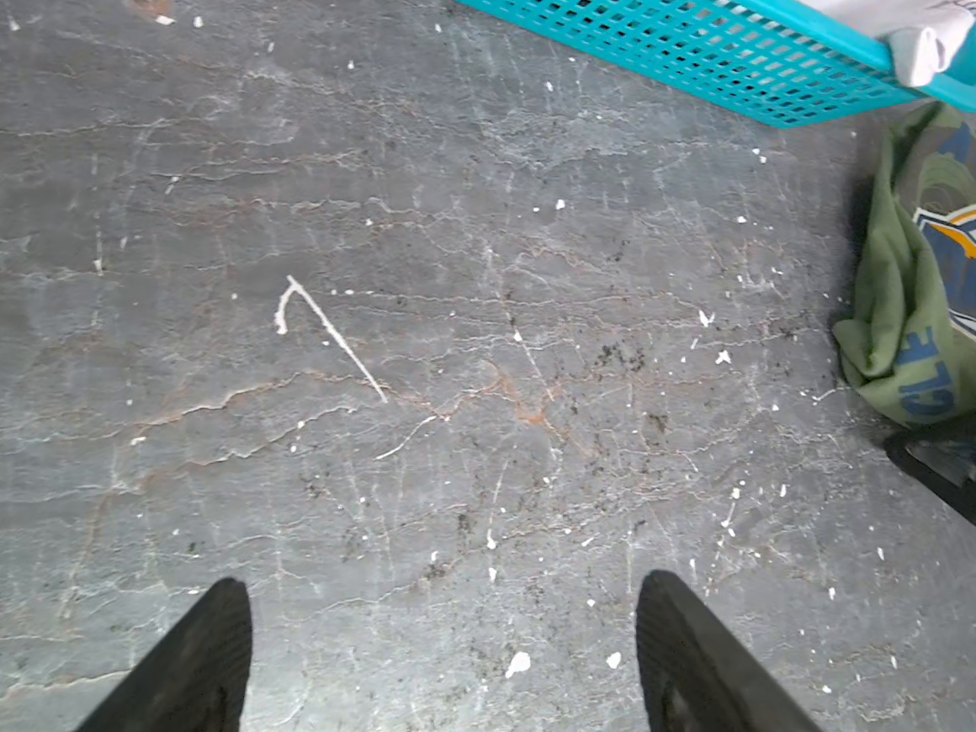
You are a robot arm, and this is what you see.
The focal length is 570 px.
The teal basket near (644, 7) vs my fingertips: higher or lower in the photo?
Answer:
higher
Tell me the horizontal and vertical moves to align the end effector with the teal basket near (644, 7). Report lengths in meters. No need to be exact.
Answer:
0.10 m to the right / 0.08 m up
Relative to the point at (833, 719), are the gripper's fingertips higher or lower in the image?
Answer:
higher
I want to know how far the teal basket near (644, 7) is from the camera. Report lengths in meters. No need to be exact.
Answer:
0.29 m
